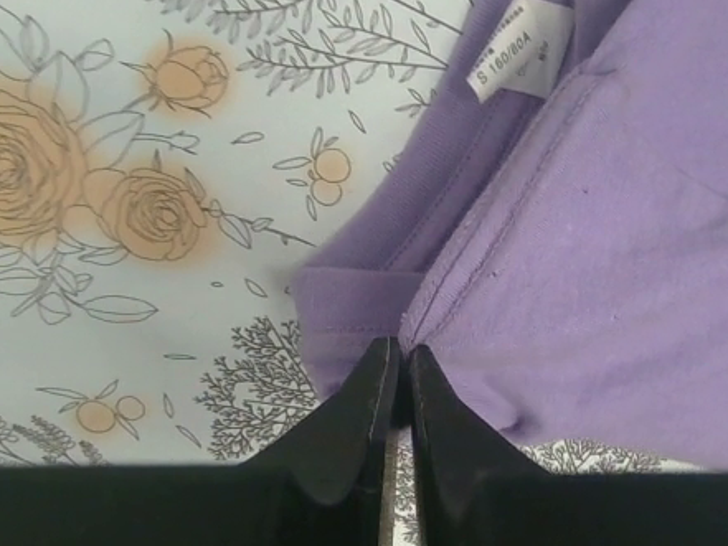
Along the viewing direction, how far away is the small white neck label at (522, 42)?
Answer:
~0.169 m
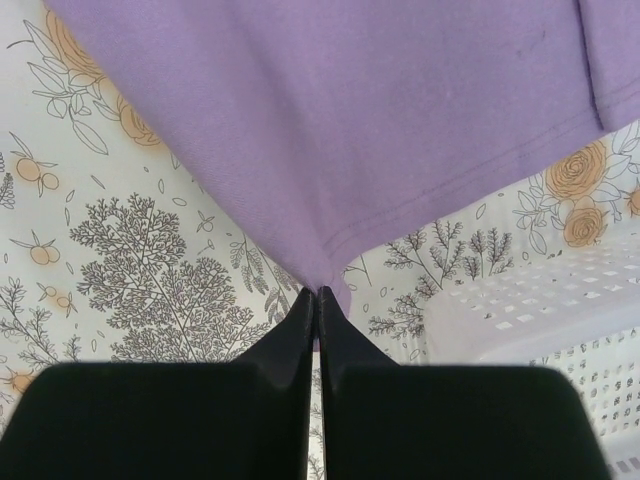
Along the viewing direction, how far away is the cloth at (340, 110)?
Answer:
~0.204 m
